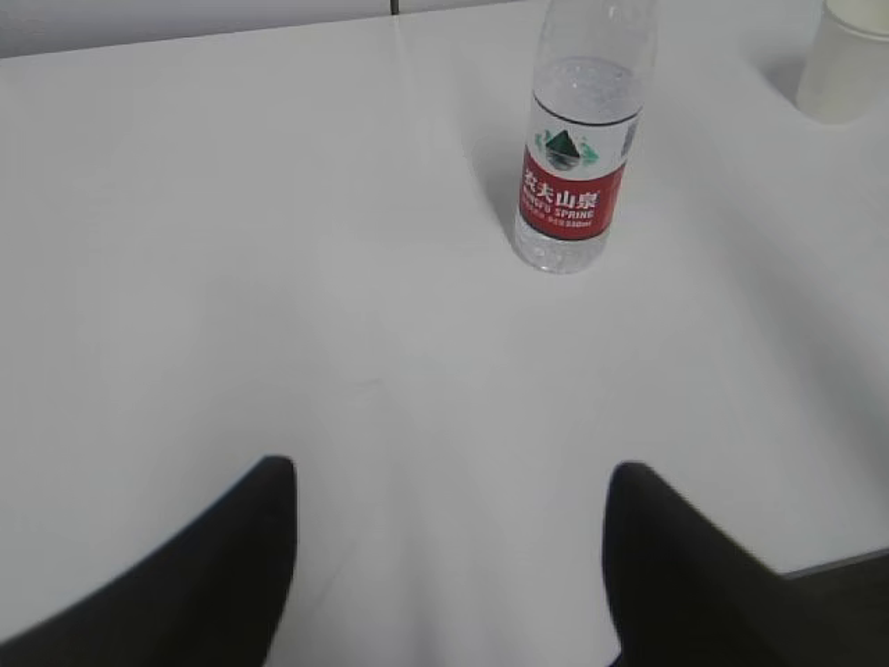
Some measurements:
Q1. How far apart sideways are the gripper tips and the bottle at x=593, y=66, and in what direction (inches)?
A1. Probably 2.7 in to the right.

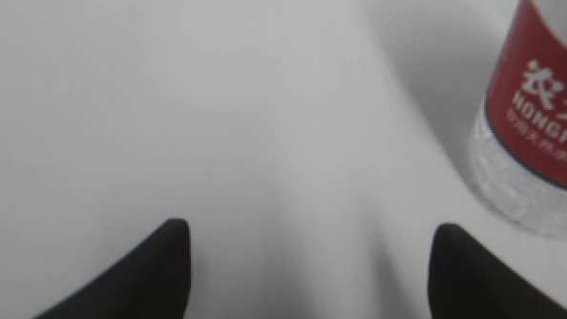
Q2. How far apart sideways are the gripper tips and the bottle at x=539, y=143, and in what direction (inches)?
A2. Probably 2.6 in to the right.

